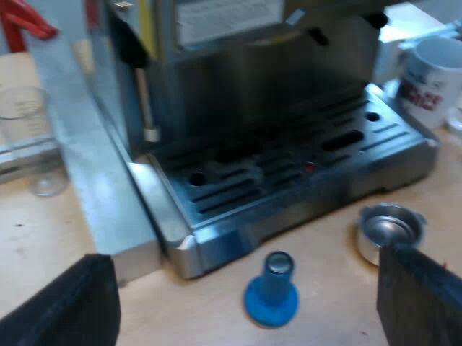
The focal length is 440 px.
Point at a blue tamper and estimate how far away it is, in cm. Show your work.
Location: (270, 295)
Endpoints: (246, 289), (295, 289)
Size in the image = 295 - 246 = 49 px
True size ≈ 4.5 cm
Distance = focal length * true size / size in the image = 440 * 4.5 / 49 = 40.4 cm
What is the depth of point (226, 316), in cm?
39.5
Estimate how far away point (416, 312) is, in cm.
9.8
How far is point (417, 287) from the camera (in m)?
0.096
